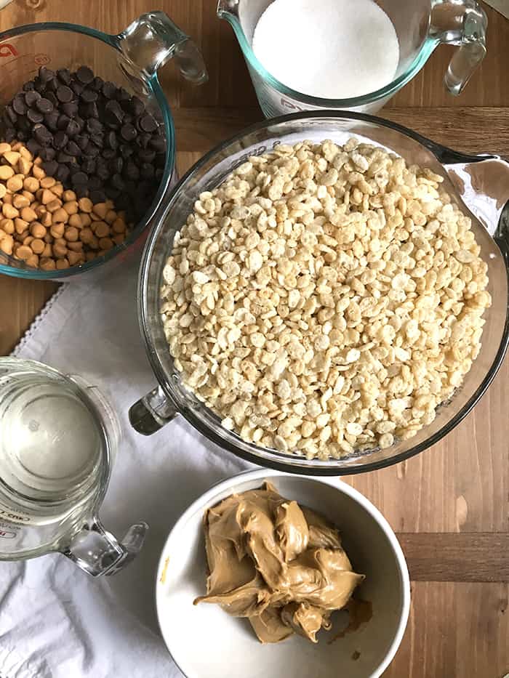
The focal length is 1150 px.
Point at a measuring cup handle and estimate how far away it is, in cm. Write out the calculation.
Position in the image: (161, 46)
Opposite edges: (126, 28), (208, 75)
Size in the image = sqrt((208 - 126)**2 + (75 - 28)**2) = 95 px
Real size ~ 6.1 cm
Depth = focal length * real size / size in the image = 1150 * 6.1 / 95 = 73.8 cm
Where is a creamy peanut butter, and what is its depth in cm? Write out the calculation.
Position in the image: (275, 564)
Opposite edges: (213, 507), (329, 615)
Size in the image = sqrt((329 - 213)**2 + (615 - 507)**2) = 158 px
Real size ~ 9.9 cm
Depth = focal length * real size / size in the image = 1150 * 9.9 / 158 = 72.1 cm
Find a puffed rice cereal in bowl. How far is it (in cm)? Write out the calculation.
Position in the image: (323, 299)
Opposite edges: (169, 345), (478, 255)
Size in the image = sqrt((478 - 169)**2 + (345 - 255)**2) = 322 px
Real size ~ 18.5 cm
Depth = focal length * real size / size in the image = 1150 * 18.5 / 322 = 66.1 cm
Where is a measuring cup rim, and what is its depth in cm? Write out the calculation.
Position in the image: (322, 100)
Opposite edges: (246, 59), (407, 81)
Size in the image = sqrt((407 - 246)**2 + (81 - 59)**2) = 162 px
Real size ~ 10.1 cm
Depth = focal length * real size / size in the image = 1150 * 10.1 / 162 = 71.7 cm
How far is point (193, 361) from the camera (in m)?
0.669
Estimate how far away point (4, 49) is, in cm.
78.5
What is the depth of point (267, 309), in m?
0.655
